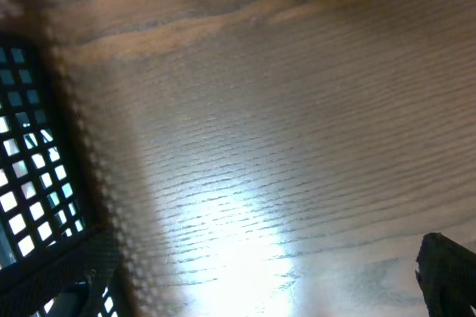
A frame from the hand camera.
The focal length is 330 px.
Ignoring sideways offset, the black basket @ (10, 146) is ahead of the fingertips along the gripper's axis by 7.6 centimetres.
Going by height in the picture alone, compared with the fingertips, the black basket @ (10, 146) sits higher.
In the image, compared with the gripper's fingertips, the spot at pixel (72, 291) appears lower.
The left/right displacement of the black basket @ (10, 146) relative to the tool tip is 13.2 centimetres left.
